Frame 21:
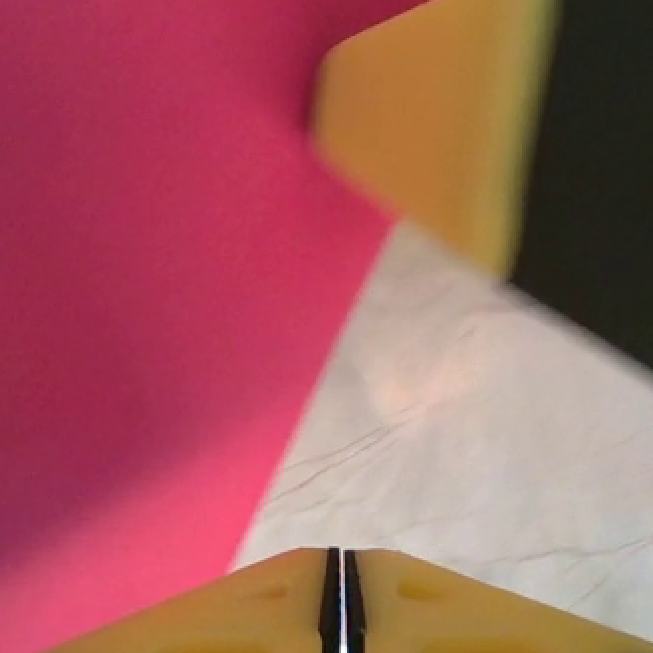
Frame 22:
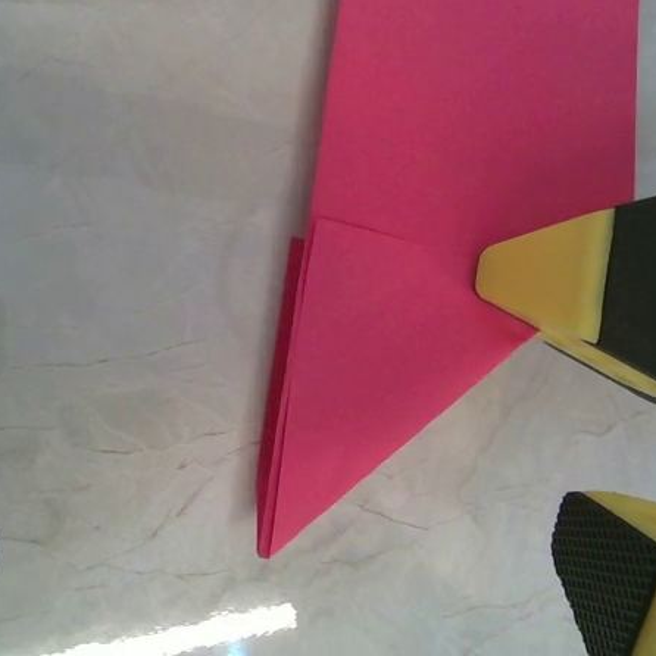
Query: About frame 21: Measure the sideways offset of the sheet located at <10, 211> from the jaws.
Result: 1.5 in left.
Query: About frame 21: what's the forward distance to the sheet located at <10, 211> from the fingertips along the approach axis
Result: 0.8 in.
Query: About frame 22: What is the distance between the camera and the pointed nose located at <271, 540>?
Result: 6.3 in.
